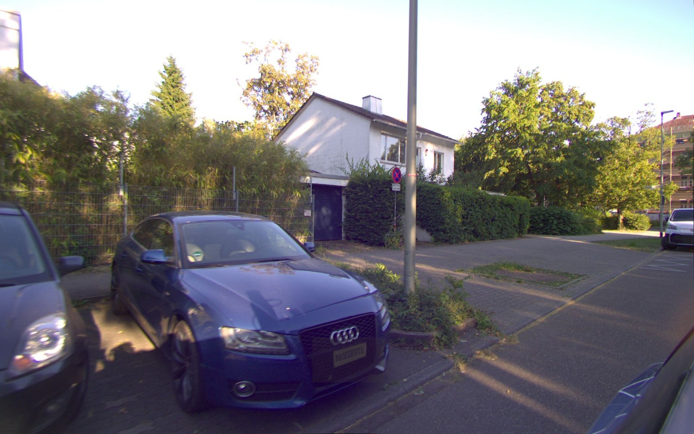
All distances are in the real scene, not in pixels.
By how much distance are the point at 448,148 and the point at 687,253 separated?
14403mm

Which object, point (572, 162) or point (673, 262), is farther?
point (572, 162)

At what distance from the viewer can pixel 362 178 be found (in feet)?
46.5

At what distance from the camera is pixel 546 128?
2786cm

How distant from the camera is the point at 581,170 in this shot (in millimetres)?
24896

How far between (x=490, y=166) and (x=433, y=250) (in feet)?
70.3

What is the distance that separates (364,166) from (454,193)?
408cm

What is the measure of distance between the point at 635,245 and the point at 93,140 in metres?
20.4

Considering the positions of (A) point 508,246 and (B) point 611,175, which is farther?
(B) point 611,175

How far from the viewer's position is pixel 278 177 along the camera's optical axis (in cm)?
1031

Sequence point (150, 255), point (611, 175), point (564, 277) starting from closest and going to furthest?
point (150, 255), point (564, 277), point (611, 175)

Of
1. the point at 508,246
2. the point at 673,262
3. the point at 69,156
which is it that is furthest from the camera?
the point at 508,246

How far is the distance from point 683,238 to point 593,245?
11.0 feet

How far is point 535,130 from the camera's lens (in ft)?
94.2

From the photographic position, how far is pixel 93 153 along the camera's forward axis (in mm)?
7088

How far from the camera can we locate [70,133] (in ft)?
22.2

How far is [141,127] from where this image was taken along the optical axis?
7.63 meters

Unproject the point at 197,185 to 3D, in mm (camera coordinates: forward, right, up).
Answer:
(8603, -3467, 632)

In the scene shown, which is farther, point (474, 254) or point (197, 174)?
point (474, 254)

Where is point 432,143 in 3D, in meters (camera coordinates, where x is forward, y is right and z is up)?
(24.22, 6.09, 4.52)

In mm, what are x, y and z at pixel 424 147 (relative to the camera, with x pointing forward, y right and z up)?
(23521, 5361, 4145)

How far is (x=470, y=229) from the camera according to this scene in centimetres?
1696

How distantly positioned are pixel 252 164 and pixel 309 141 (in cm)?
1245
